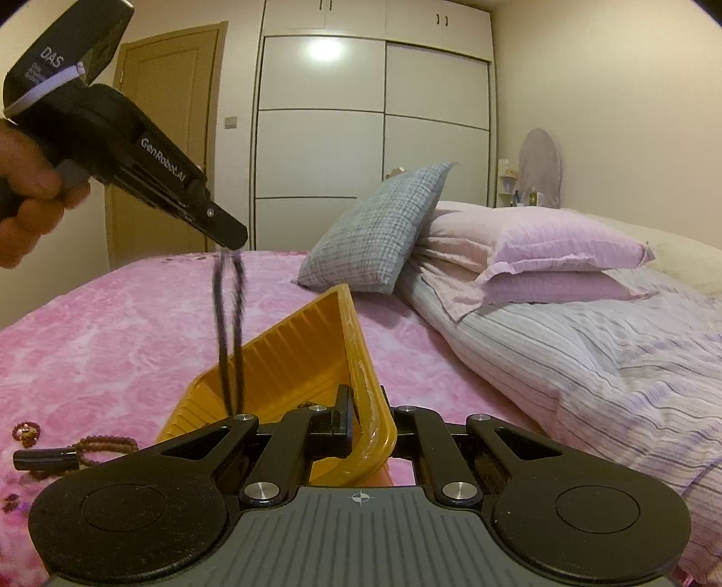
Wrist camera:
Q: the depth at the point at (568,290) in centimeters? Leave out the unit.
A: 51.5
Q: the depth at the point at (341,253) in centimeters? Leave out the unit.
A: 74.6
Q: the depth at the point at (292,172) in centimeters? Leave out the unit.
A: 208.5
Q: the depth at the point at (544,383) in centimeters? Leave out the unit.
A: 29.2
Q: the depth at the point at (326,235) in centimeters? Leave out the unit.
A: 87.8
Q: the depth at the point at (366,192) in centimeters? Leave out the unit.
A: 220.6
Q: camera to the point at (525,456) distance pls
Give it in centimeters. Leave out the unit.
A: 6.7
